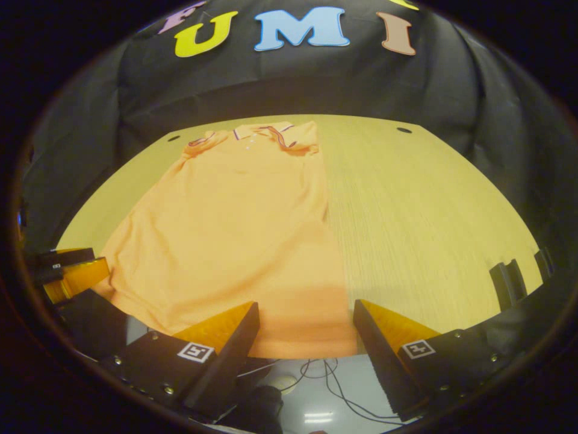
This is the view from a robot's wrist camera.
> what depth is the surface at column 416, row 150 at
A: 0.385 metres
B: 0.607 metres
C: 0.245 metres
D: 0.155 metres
A
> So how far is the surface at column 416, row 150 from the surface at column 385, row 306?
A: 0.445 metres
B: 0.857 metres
A
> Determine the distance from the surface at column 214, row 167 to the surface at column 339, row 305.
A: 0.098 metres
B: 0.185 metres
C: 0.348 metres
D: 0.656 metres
C
